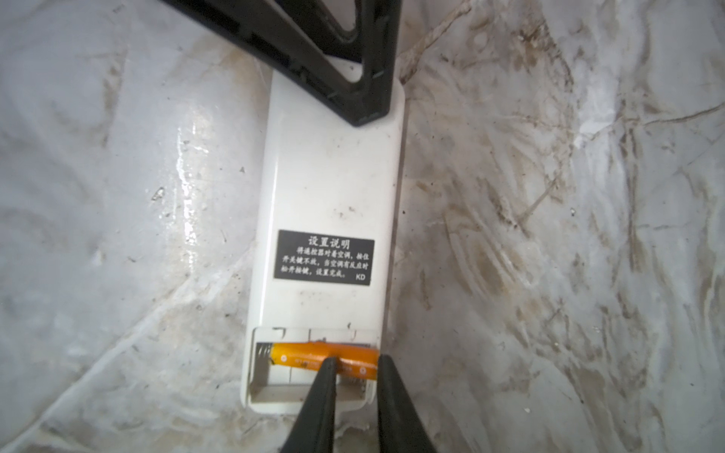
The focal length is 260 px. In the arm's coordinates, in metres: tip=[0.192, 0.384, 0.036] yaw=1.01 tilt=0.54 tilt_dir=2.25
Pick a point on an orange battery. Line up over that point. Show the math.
Orange battery: pixel (303, 359)
Going straight down, the gripper lands at: (353, 369)
Error right in the picture ≈ -0.018 m
Error up in the picture ≈ 0.003 m
Picture right, in the arm's axes = (cos(yaw), sin(yaw)) = (cos(1.01), sin(1.01)) = (0.532, 0.847)
Picture up, in the arm's axes = (-sin(yaw), cos(yaw)) = (-0.847, 0.532)
Move = error right * picture right + error up * picture up = -0.018 * (0.532, 0.847) + 0.003 * (-0.847, 0.532) = (-0.012, -0.014) m
New position = tip + move = (0.192, 0.384) + (-0.012, -0.014) = (0.180, 0.370) m
Distance to move = sqrt((-0.012)^2 + (-0.014)^2) = 0.018 m
Already lined up (within 0.02 m)? 0.018 < 0.02, so yes
